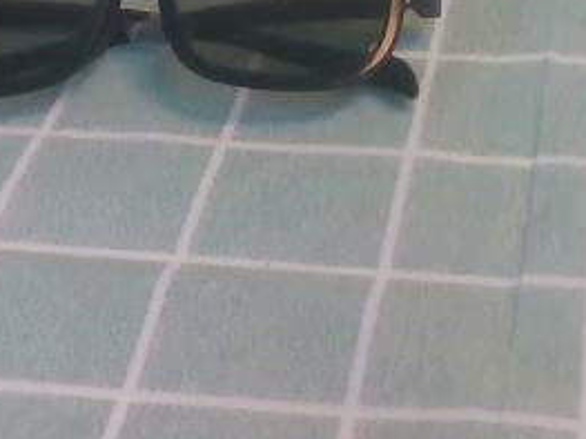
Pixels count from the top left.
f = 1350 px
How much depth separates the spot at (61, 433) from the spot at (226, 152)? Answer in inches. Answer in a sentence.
The spot at (226, 152) is more remote from the camera than the spot at (61, 433) by 2.2 in.
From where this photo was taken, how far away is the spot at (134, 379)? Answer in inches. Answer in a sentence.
Measured from the camera, the spot at (134, 379) is 11.9 in away.
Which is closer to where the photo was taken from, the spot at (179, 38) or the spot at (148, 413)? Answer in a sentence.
Of the spot at (179, 38) and the spot at (148, 413), the camera is closer to the spot at (148, 413).
